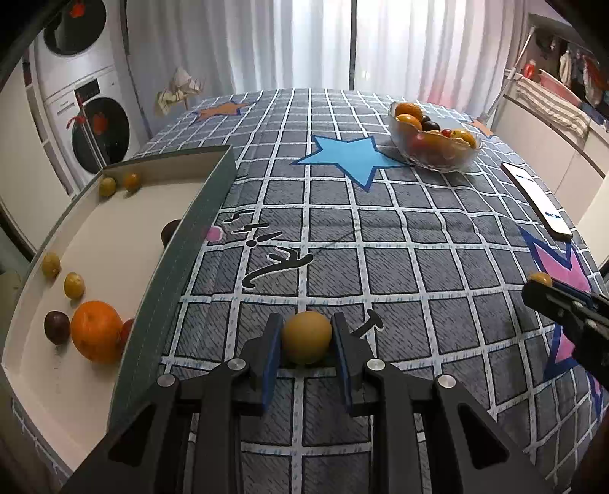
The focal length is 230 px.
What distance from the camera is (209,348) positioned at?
11.8 cm

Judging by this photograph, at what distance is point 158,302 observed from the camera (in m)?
0.110

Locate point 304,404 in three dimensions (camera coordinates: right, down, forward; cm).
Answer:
(-0.1, 7.2, 10.1)

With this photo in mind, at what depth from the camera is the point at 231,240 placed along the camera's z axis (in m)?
0.165

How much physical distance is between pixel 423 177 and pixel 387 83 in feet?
4.781

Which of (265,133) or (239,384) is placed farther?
(265,133)

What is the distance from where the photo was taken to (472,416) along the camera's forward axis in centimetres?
4.5

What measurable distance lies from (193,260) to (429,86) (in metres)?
1.807

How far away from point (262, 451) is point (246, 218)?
6.31 inches

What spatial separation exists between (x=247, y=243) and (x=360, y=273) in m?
0.080

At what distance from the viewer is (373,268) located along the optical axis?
0.150 metres

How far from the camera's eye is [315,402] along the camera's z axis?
0.102 meters

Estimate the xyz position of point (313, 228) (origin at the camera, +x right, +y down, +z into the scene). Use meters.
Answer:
(0.005, -0.023, 0.173)

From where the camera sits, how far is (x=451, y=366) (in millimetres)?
108

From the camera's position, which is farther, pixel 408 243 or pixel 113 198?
pixel 113 198

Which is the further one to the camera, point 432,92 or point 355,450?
point 432,92

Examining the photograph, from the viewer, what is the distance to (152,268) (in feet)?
0.494

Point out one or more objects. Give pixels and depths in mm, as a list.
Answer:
- white tray [114,243]: 167 mm
- round tan fruit [306,336]: 99 mm
